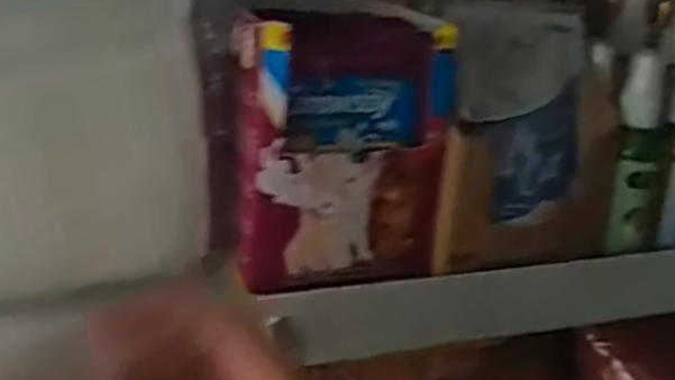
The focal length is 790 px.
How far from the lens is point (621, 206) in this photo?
0.392 metres

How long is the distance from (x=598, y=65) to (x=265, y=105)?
0.189m

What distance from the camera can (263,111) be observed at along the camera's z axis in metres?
0.326

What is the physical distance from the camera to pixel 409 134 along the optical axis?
363 mm

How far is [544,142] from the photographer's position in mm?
391

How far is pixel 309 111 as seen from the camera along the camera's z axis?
34.4 cm

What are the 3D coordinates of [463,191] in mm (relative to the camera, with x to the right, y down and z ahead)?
(59, 1, 365)

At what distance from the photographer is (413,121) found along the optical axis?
14.24 inches

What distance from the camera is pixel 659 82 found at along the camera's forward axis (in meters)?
0.389

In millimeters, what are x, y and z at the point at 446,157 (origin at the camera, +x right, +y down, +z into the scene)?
(50, -15, 360)

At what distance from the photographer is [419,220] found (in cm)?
37.2

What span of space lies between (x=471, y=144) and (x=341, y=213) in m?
0.067

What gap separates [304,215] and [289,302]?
39 millimetres

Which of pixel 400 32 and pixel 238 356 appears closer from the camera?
pixel 238 356

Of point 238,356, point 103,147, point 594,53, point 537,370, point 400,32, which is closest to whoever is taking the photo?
point 238,356

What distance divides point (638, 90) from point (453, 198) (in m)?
0.113

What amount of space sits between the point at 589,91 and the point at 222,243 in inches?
7.97

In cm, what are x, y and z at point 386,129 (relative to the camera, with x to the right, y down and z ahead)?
(2.3, -2.8, 36.0)

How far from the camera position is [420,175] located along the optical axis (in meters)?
0.362

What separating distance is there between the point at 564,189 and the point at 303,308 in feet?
0.476

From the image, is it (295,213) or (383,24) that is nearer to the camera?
(295,213)

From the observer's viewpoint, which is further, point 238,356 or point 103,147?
point 103,147

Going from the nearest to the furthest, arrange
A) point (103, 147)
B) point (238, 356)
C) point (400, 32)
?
point (238, 356) < point (103, 147) < point (400, 32)
